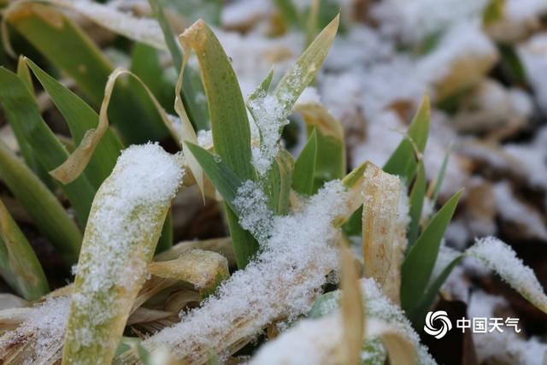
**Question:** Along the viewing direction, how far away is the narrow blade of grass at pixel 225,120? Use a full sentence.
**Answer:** The distance between the lens and the narrow blade of grass at pixel 225,120 is 37.1 cm.

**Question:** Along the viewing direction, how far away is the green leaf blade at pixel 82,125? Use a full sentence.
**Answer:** The distance between the lens and the green leaf blade at pixel 82,125 is 40.0 cm.

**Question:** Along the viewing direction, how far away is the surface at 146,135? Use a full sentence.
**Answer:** The distance between the lens and the surface at 146,135 is 52.4 cm.

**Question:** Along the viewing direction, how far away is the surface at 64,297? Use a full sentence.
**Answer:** The distance between the lens and the surface at 64,297 is 39.2 cm.

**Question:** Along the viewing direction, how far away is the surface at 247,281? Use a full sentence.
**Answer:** The distance between the lens and the surface at 247,281 is 37.5 cm.

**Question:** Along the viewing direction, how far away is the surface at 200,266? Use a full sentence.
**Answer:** The distance between the lens and the surface at 200,266 is 37.3 cm.

